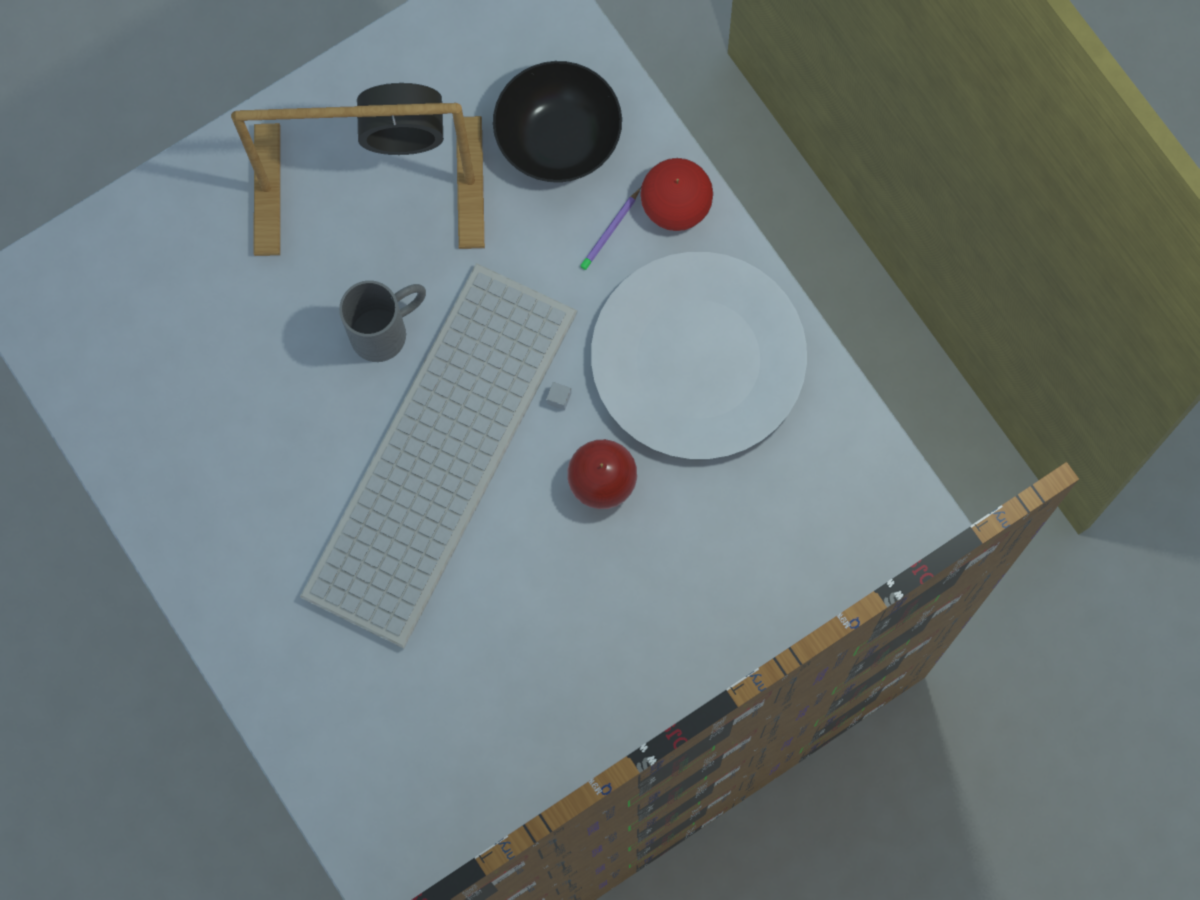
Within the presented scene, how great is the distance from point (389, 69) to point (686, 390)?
52.5 cm

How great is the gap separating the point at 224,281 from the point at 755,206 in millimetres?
1137

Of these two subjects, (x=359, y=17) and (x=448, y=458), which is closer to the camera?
(x=448, y=458)

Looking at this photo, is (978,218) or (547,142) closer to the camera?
(547,142)

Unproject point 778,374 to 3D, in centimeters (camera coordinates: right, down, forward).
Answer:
(20.3, -8.6, 278.3)

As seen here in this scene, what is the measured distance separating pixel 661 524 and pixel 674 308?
0.830 ft

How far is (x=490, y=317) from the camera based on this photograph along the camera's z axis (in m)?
2.801

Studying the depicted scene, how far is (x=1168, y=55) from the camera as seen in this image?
12.407 feet

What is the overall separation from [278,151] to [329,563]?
0.496 m

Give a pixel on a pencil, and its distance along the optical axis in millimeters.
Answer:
[609, 230], 2831 millimeters

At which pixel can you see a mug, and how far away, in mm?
[377,318], 2813 mm

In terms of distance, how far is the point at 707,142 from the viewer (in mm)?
3757

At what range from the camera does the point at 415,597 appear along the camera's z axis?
107.14 inches

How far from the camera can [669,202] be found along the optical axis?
2771 millimetres

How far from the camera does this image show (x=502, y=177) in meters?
2.857

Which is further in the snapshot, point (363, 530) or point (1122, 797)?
point (1122, 797)

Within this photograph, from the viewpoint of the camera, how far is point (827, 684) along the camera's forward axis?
2654 mm

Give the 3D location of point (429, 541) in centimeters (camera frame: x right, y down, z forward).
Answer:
(-19.1, 10.2, 273.9)

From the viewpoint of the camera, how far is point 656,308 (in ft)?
9.218
